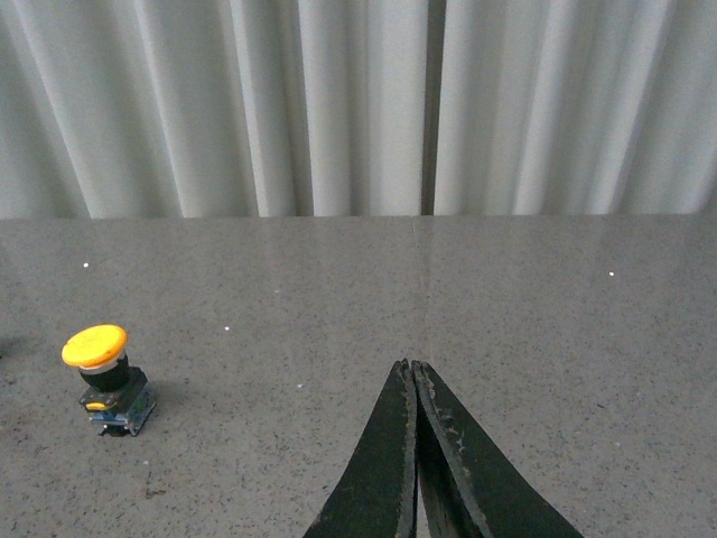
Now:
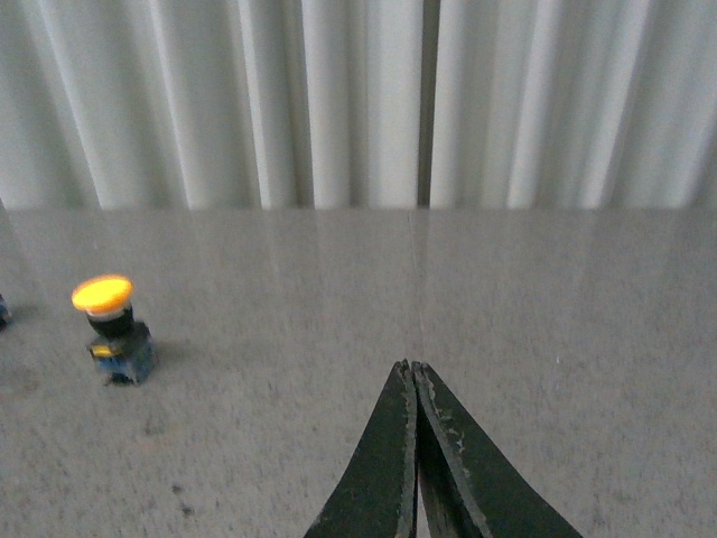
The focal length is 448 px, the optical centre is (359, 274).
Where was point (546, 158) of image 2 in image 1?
[554, 163]
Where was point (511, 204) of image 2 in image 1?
[517, 210]
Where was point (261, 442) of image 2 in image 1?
[269, 503]
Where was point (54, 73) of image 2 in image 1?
[35, 77]
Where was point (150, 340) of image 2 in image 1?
[147, 384]
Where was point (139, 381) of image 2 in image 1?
[136, 431]
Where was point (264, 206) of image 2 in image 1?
[262, 214]
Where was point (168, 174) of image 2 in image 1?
[160, 180]
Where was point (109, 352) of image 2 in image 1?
[103, 405]
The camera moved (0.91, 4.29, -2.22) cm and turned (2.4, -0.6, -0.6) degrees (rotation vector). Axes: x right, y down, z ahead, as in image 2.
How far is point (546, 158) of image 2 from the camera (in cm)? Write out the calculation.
Match in image 1: (554, 163)
Lens distortion: small
With the camera's turn undone = (554, 163) rotated by (-2.4, 0.6, 0.6) degrees = (559, 184)
Disparity in y = 184 − 158 = 26 px
Pixels from centre = 184 − 274 = -90 px
Depth = (focal length × move down − pixels from centre × move ahead) / disparity = (448 × 4.29 − (-90) × (-2.22)) / 26 = (1921.92 − 199.8) / 26 = 1722.12 / 26 = 66.2 cm
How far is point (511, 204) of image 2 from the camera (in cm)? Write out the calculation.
Match in image 1: (517, 210)
Lens distortion: small
With the camera's turn undone = (517, 210) rotated by (-2.4, 0.6, 0.6) degrees = (522, 231)
Disparity in y = 231 − 204 = 27 px
Pixels from centre = 231 − 274 = -43 px
Depth = (focal length × move down − pixels from centre × move ahead) / disparity = (448 × 4.29 − (-43) × (-2.22)) / 27 = (1921.92 − 95.46) / 27 = 1826.46 / 27 = 67.6 cm
